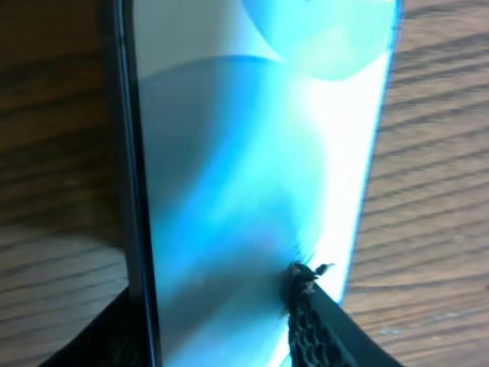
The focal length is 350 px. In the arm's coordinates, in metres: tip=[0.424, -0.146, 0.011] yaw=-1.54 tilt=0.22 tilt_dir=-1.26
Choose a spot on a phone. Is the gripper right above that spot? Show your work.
Phone: pixel (254, 60)
Where the gripper would land: (207, 298)
Error right in the picture ≈ 0.011 m
Error up in the picture ≈ 0.062 m
Picture right, in the arm's axes = (cos(yaw), sin(yaw)) = (cos(-1.54), sin(-1.54)) = (0.031, -1.000)
Picture up, in the arm's axes = (-sin(yaw), cos(yaw)) = (1.000, 0.031)
Move = error right × picture right + error up × picture up = 0.011 × (0.031, -1.000) + 0.062 × (1.000, 0.031) = (0.062, -0.009) m
Goal = tip + move = (0.424, -0.146) + (0.062, -0.009) = (0.486, -0.155) m
Length of the move = √(0.062² + (-0.009)²) = 0.063 m
Lined up (within 0.02 m)? 0.063 ≥ 0.02, so no
